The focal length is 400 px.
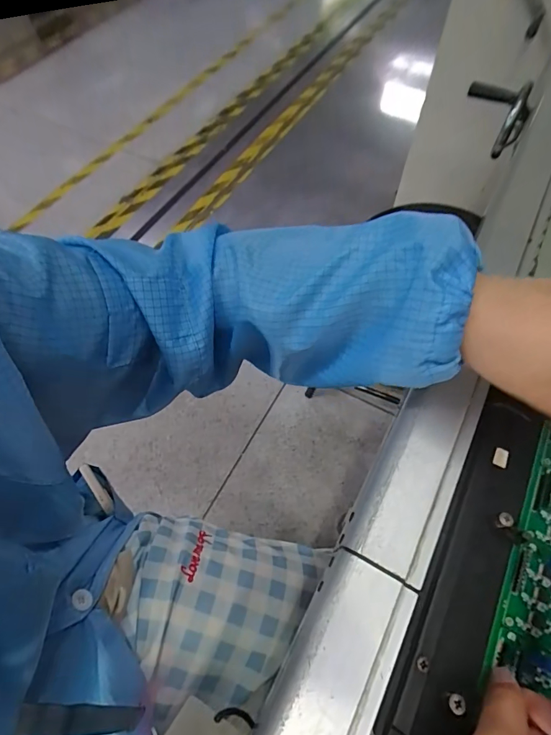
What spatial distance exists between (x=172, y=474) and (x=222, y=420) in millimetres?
187

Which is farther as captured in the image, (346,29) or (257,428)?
(346,29)

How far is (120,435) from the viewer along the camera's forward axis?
3.483 ft

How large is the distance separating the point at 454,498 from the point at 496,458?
42mm

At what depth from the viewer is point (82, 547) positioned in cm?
42.1

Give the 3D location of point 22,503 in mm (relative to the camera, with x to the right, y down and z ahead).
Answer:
(-146, 78, 232)

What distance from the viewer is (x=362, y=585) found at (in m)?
0.227

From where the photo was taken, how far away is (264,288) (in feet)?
0.854

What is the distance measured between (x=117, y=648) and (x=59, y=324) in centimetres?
32.6

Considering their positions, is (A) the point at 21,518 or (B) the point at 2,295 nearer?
(B) the point at 2,295

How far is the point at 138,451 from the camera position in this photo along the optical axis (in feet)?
3.418

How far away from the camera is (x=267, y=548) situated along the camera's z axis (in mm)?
505

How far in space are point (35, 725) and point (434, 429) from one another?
364mm

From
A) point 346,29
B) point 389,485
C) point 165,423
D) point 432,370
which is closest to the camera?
point 432,370

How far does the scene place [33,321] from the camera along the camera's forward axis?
212mm

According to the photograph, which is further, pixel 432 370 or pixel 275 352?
pixel 275 352

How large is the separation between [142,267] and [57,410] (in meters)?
0.112

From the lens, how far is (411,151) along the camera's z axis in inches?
44.38

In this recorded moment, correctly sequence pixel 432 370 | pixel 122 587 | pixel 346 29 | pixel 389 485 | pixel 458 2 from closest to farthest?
pixel 432 370
pixel 389 485
pixel 122 587
pixel 458 2
pixel 346 29

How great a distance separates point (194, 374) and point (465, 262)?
18.8 cm

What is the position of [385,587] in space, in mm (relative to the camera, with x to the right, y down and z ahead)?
(62, 123, 226)

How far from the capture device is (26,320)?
210mm

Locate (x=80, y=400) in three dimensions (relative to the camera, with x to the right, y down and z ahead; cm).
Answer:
(-13.4, 2.3, 27.7)
